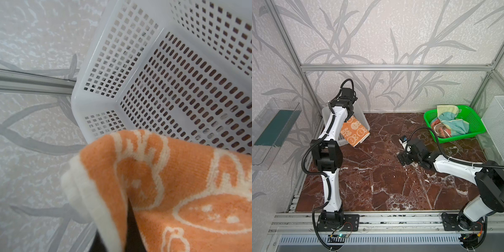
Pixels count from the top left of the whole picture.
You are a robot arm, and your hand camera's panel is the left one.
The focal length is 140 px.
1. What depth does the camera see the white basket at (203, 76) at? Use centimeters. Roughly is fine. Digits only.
23
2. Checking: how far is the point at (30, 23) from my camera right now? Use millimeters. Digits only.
213
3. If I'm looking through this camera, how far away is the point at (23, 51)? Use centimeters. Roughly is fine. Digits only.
25
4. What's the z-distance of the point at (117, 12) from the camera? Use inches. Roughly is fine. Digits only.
8
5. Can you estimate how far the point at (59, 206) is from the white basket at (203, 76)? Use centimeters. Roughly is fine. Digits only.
37
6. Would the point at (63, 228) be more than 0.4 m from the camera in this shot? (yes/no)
no
